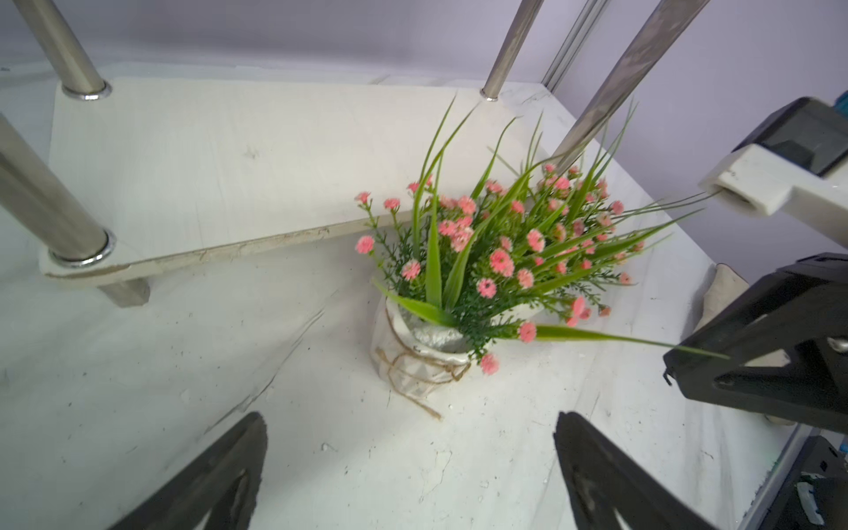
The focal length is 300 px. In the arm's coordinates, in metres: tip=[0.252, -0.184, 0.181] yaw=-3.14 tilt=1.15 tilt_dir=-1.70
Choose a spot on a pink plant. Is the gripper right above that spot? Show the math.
Pink plant: pixel (487, 288)
Going straight down, the gripper lands at: (353, 475)
Offset right in the picture ≈ 0.041 m
Offset up in the picture ≈ 0.065 m
Picture right, in the arm's axes = (cos(yaw), sin(yaw)) = (cos(-3.14), sin(-3.14)) = (-1.000, -0.002)
Picture up, in the arm's axes = (-sin(yaw), cos(yaw)) = (0.002, -1.000)
Move = offset right × picture right + offset up × picture up = 0.041 × (-1.000, -0.002) + 0.065 × (0.002, -1.000) = (-0.041, -0.065) m
Goal = tip + move = (0.252, -0.184) + (-0.041, -0.065) = (0.211, -0.249) m
Length of the move = √((-0.041)² + (-0.065)²) = 0.077 m
Lined up (within 0.02 m)? 0.077 ≥ 0.02, so no
